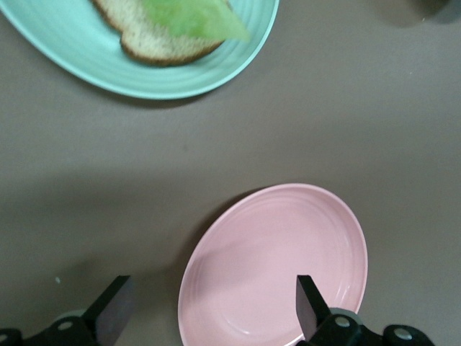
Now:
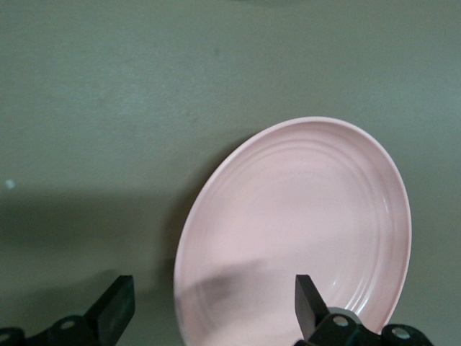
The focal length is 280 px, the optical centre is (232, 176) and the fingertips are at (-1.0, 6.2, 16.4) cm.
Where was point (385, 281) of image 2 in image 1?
[351, 284]
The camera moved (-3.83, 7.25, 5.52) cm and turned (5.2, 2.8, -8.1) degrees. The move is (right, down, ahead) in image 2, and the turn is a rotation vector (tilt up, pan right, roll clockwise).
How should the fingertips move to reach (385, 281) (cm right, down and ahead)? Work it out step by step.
Match in image 1: (351, 284)
Lens distortion: small
Corrected for the turn = (351, 284) rotated by (-5.2, -2.8, 8.1) degrees = (321, 327)
Disparity in x = 321 - 385 = -64 px
Pixels from centre = 321 - 232 = 89 px
Depth = (focal length * move right - pixels from centre * move ahead) / disparity = (280 * (-3.83) - 89 * 5.52) / (-64) = (-1072.4 - 491.28) / (-64) = -1563.68 / (-64) = 24.4 cm
Right of the camera ~ 13.4 cm
Down from the camera ~ 9.3 cm
From the fingertips = (right, down, depth) - fingertips = (13.4, 9.3, 24.4) - (-1.0, 6.2, 16.4) = (14.4, 3.1, 8.0) cm
Between the fingers? no
